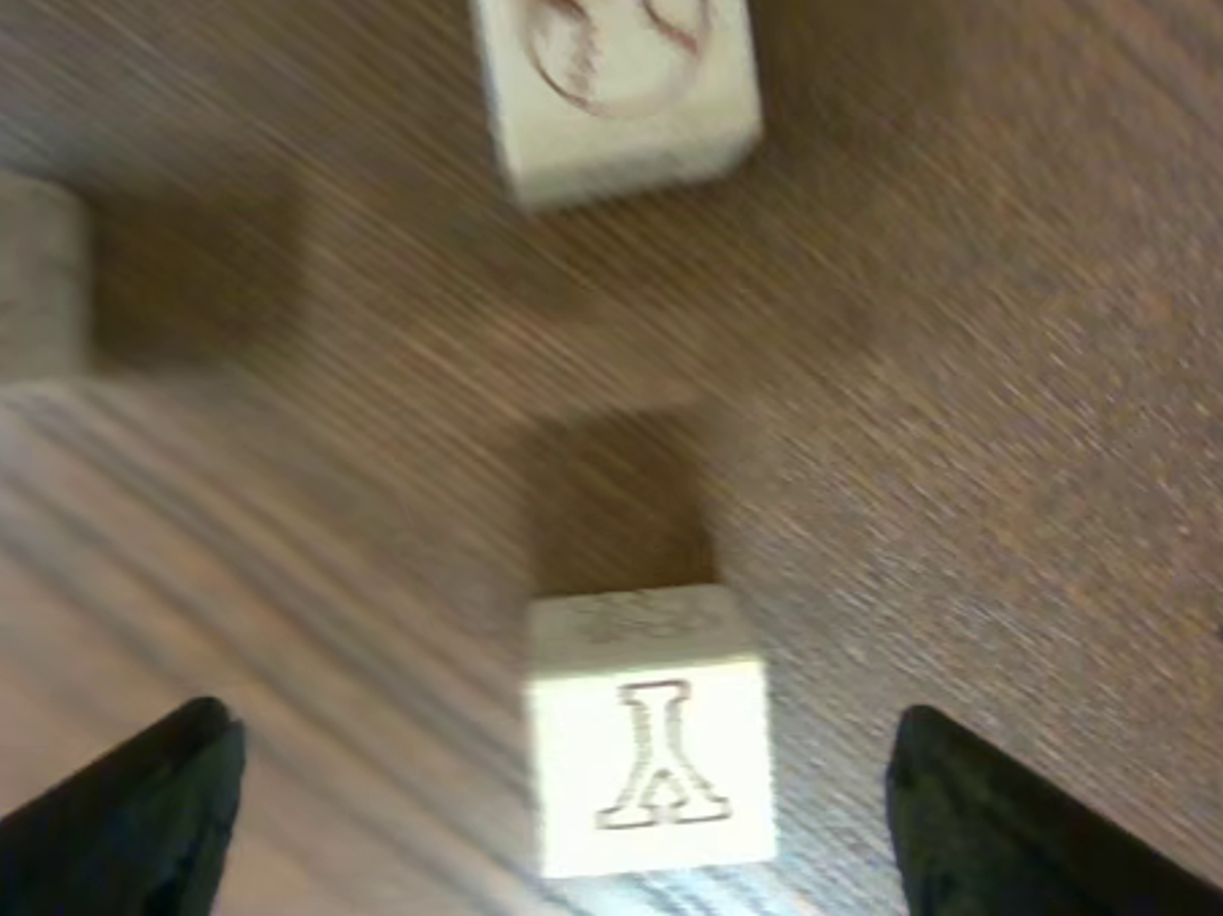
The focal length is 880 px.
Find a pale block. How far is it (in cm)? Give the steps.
Position in the image: (611, 20)
Endpoints: (487, 78), (749, 42)
Span in the image = √((749 - 487)² + (78 - 42)²) = 264 px
Physical span ≈ 3.1 cm
Depth = focal length × physical span / span in the image = 880 × 3.1 / 264 = 10.3 cm
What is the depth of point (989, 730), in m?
0.14
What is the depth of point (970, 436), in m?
0.14
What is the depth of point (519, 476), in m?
0.14
